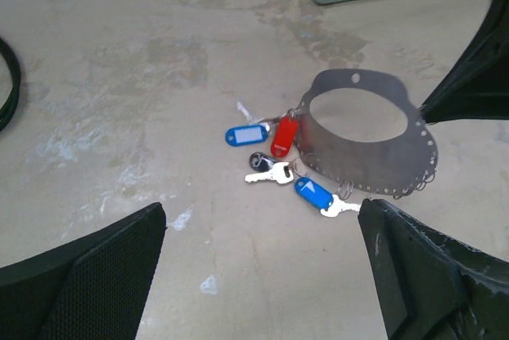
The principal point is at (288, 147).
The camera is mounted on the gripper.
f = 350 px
Q: How is the silvery dimpled key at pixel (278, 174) positioned relative to the gripper's fingertips? Answer with x, y, z in centimetres, where the camera axes are x right, y up, z backward.
A: [-0.2, -0.6, -24.5]
